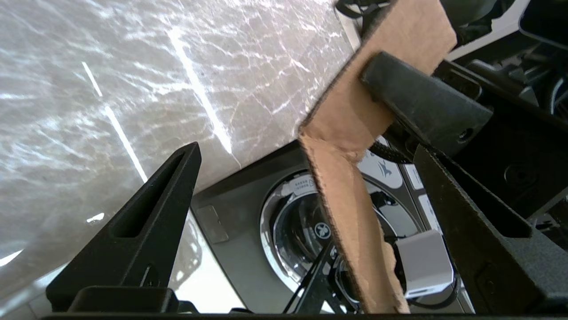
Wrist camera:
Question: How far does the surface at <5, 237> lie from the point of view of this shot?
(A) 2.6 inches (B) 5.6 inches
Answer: (B) 5.6 inches

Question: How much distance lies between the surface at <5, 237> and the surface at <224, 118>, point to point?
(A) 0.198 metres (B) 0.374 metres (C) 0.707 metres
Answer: (A) 0.198 metres

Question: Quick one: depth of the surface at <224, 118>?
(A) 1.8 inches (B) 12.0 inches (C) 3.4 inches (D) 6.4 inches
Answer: (B) 12.0 inches

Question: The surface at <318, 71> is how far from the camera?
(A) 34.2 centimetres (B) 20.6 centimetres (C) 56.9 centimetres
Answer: (C) 56.9 centimetres

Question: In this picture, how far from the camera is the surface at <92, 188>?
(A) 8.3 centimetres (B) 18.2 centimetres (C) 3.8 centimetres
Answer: (B) 18.2 centimetres

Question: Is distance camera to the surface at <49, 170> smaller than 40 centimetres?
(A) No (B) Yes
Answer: (B) Yes

